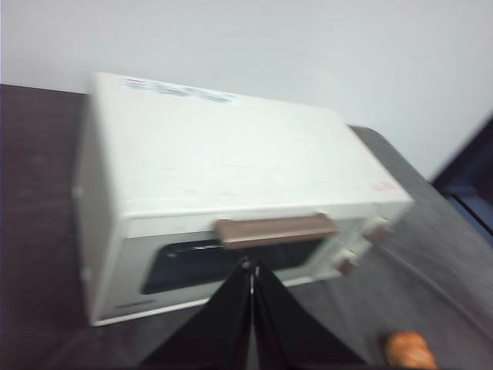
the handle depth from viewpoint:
12.9 in
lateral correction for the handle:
right by 0.9 in
